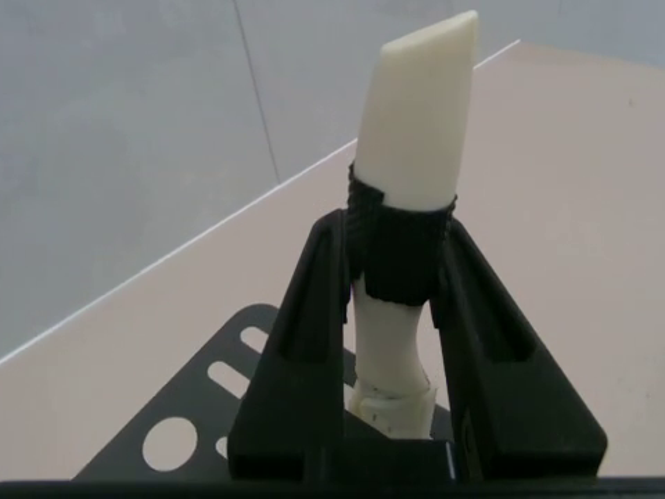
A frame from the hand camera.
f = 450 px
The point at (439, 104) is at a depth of 76 mm.
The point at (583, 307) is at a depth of 346 mm.
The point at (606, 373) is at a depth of 307 mm.
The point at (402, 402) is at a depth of 123 mm.
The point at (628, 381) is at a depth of 302 mm.
